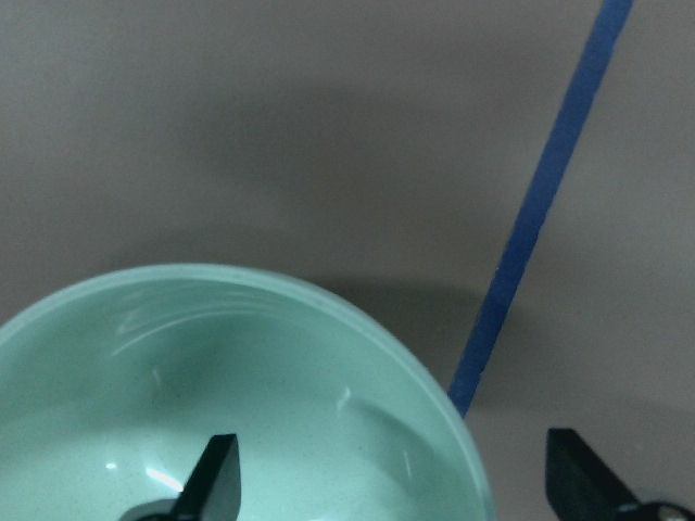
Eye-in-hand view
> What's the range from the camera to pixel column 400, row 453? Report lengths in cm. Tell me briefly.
Estimated at 18.4 centimetres.
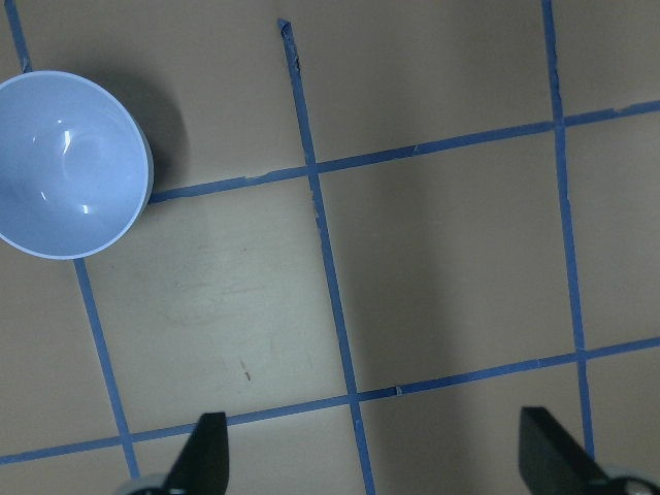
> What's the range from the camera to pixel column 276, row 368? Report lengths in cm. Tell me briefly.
Estimated at 49.2 centimetres.
